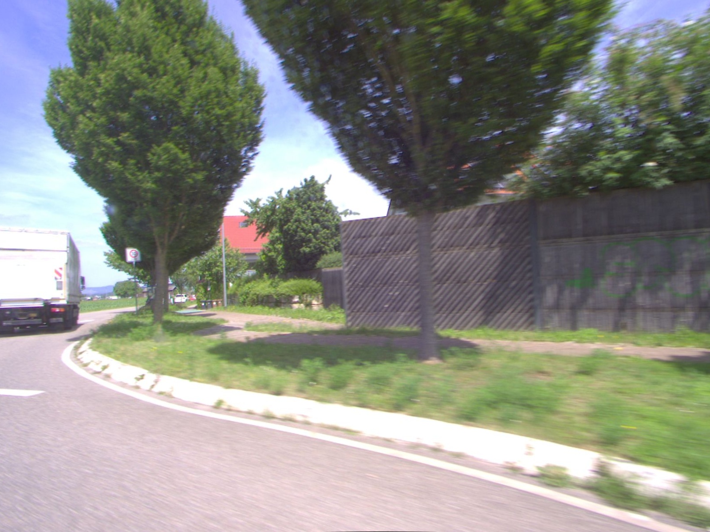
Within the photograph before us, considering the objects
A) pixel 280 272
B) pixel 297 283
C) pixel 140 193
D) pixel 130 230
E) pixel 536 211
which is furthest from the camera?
pixel 280 272

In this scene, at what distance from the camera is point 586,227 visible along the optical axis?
9.06m

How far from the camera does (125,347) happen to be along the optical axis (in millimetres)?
8914

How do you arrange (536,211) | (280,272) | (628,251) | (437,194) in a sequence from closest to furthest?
1. (437,194)
2. (628,251)
3. (536,211)
4. (280,272)

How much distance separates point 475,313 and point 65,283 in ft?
47.1

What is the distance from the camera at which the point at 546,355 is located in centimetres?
655

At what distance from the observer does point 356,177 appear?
253 inches

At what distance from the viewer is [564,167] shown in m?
9.02

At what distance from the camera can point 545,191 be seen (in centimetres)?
905

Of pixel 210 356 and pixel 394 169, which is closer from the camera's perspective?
pixel 394 169

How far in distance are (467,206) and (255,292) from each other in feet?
71.7

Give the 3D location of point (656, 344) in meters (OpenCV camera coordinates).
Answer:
(5.49, 1.38, 7.59)

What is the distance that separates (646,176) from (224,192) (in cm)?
990

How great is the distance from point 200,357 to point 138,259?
16.6 m

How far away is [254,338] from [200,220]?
3.26 m

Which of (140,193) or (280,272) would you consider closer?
(140,193)

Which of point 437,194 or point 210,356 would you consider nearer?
point 437,194

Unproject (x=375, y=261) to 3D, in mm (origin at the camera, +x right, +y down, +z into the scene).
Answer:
(538, -118, 11461)

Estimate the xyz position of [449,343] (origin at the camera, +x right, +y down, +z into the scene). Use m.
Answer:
(1.92, 1.51, 8.73)

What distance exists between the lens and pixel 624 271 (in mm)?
8715

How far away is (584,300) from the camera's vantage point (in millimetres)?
9066

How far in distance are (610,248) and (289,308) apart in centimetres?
1476

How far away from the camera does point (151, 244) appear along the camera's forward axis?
11.1 m
